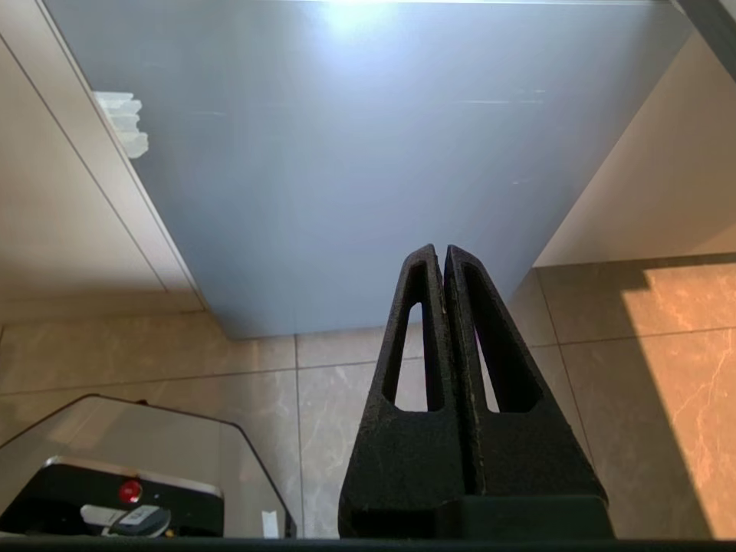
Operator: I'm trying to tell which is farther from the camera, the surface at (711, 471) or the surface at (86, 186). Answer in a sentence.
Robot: The more distant is the surface at (711, 471).
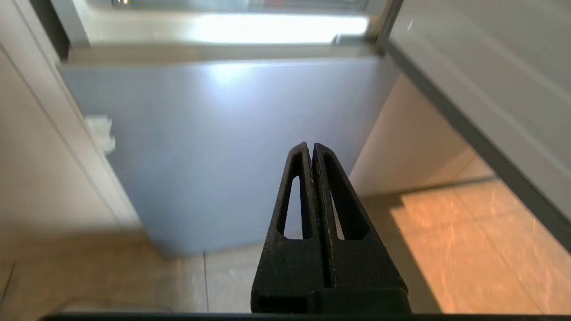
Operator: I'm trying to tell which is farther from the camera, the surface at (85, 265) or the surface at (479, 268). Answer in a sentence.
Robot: The more distant is the surface at (479, 268).
